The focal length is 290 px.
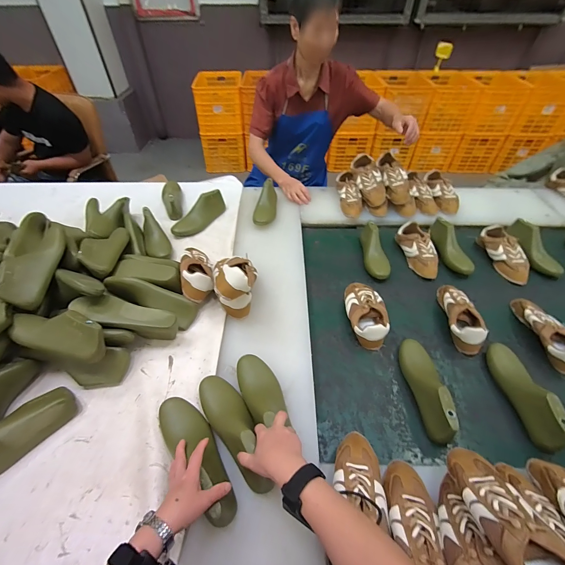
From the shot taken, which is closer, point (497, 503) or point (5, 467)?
point (497, 503)

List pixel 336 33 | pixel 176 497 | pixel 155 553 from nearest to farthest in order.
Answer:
pixel 155 553
pixel 176 497
pixel 336 33

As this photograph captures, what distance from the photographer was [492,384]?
0.71 metres

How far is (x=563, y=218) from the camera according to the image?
3.814 ft

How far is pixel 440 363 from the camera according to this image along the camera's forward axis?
0.75m

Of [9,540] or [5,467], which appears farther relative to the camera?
[5,467]

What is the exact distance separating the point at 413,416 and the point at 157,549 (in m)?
0.56

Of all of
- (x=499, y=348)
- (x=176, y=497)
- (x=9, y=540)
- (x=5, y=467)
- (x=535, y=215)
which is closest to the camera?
(x=176, y=497)

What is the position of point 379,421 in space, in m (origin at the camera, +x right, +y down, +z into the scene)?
(0.219, 0.320, 0.640)

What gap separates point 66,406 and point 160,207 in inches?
32.86

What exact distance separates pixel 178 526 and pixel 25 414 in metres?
0.43

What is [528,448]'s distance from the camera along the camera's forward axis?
608 millimetres

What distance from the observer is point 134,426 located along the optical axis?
1.899 feet

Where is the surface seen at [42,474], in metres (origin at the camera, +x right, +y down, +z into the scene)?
(-0.463, 0.370, 0.515)

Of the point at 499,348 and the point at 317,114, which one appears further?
the point at 317,114

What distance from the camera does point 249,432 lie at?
48.8cm

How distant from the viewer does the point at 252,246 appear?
39.45 inches

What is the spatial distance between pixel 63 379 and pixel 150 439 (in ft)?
1.01

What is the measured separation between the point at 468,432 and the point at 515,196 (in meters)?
1.12

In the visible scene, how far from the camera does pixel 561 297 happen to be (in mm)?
936

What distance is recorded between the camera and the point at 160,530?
1.124 feet

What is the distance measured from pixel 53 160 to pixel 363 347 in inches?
74.10

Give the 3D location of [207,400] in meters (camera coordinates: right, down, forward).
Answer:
(-0.161, 0.252, 0.590)
